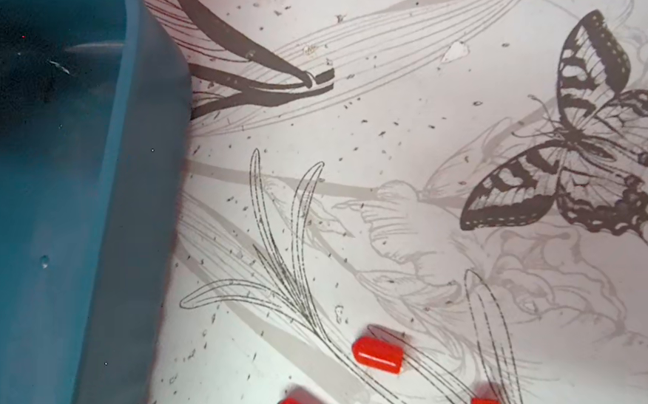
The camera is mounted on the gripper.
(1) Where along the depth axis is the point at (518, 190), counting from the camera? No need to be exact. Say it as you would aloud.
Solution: nineteen centimetres
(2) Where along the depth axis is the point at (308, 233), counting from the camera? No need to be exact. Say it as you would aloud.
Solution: twenty-one centimetres
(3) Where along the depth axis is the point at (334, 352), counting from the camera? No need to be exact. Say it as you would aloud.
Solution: twenty centimetres
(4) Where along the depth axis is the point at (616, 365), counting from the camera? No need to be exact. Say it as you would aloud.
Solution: eighteen centimetres
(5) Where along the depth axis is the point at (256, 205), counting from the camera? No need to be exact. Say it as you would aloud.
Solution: twenty-two centimetres
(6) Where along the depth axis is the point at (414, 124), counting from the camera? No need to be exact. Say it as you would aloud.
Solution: twenty-one centimetres
